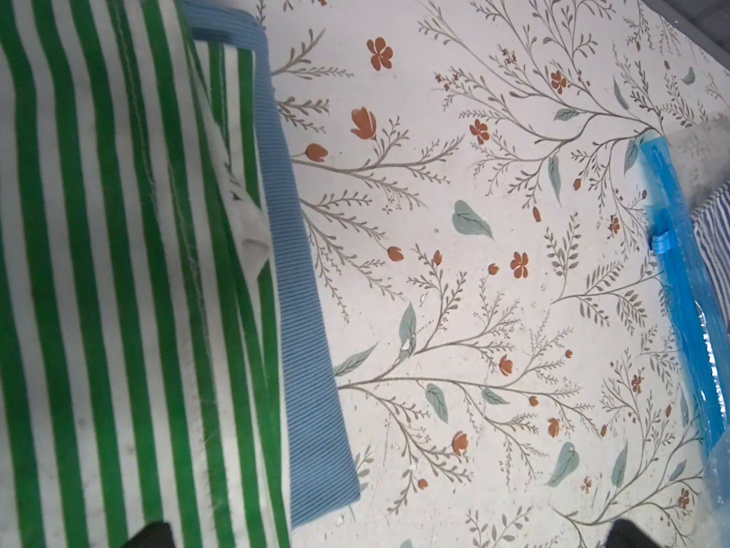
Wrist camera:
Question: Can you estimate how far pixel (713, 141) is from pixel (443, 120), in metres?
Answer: Roughly 0.328 metres in a straight line.

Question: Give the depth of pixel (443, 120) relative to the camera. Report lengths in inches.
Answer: Close to 10.0 inches.

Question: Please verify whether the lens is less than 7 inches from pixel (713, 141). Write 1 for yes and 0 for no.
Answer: 0

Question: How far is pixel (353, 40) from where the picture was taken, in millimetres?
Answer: Depth: 232 millimetres.

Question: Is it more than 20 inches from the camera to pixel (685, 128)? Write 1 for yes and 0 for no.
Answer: 0

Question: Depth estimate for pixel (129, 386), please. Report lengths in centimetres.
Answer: It's roughly 12.7 centimetres from the lens.

